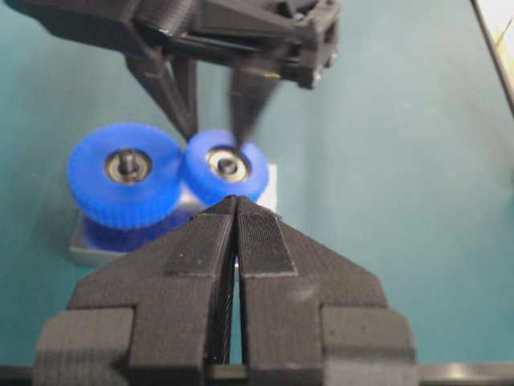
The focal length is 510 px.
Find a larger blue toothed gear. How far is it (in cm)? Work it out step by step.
Position in the image: (118, 205)
Opposite edges: (67, 172), (178, 179)
Apparent span = √((178 - 67)² + (179 - 172)²) = 111 px
Physical span ≈ 7.7 cm
Distance from the camera = focal length · physical span / apparent span = 510 · 7.7 / 111 = 35.4 cm
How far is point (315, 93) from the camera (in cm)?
52.3
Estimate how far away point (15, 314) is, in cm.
35.3
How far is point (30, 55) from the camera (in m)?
0.508
